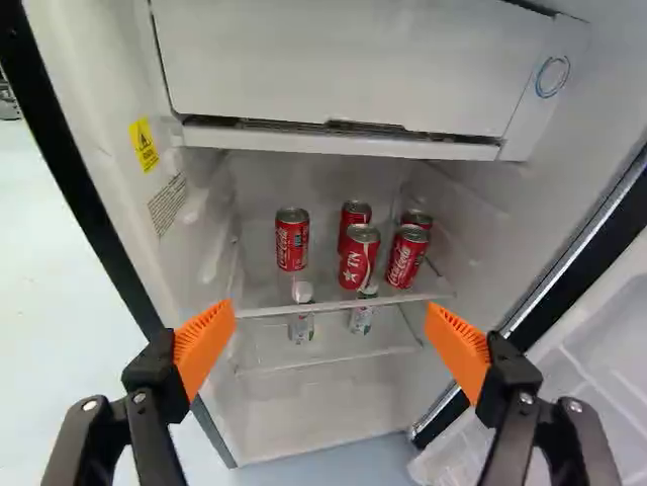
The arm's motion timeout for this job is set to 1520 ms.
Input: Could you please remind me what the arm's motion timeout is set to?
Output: The motion timeout is set to 1520 ms.
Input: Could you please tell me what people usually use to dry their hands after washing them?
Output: A towel
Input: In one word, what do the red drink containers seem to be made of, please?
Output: Metal
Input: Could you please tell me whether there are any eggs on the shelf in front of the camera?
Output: No, there aren't.
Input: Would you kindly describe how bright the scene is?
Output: Brightly lit
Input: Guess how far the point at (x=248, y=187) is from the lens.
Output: 505 mm
